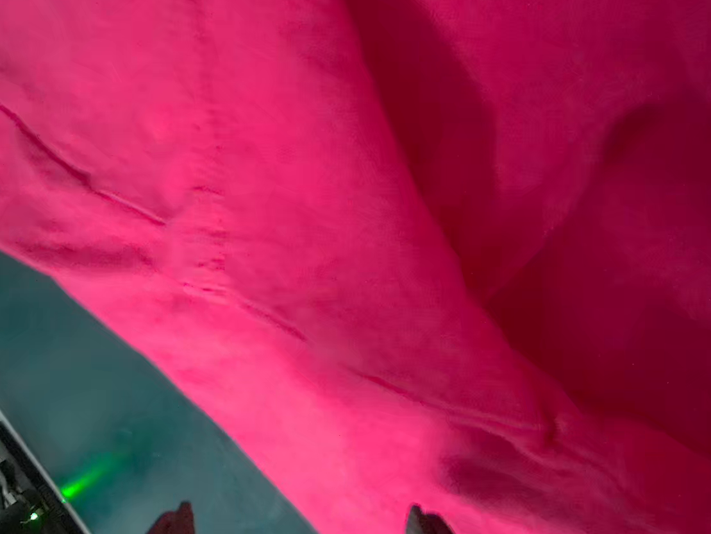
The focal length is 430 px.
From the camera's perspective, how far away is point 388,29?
0.08 meters

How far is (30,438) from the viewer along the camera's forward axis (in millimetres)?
298

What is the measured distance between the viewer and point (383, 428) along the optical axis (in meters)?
0.11

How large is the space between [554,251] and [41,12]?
0.14 metres

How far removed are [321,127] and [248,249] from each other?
0.03 m

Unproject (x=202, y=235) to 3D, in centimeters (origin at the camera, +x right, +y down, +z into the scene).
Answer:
(-3.8, -0.7, 10.3)

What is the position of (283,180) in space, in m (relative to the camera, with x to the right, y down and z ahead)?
(-0.016, -0.017, 0.090)

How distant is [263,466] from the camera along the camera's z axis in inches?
5.51

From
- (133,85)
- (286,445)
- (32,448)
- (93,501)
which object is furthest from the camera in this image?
(32,448)

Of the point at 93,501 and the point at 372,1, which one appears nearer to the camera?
the point at 372,1

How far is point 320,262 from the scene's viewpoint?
0.09 meters

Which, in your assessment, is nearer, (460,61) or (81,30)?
(460,61)

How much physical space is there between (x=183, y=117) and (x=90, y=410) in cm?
20.4

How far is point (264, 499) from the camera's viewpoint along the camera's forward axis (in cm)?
16.1

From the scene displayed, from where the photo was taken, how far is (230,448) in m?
0.16

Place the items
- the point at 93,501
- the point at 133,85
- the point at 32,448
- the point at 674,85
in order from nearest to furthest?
the point at 674,85 < the point at 133,85 < the point at 93,501 < the point at 32,448

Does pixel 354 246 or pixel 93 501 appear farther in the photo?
pixel 93 501

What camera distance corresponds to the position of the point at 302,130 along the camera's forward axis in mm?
85

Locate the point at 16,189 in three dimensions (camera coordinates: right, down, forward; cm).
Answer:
(-12.1, -2.7, 13.8)

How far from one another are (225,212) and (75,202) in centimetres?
6.7

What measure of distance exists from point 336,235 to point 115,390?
17.7 cm

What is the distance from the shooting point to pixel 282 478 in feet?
0.45

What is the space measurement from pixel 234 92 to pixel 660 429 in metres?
0.10
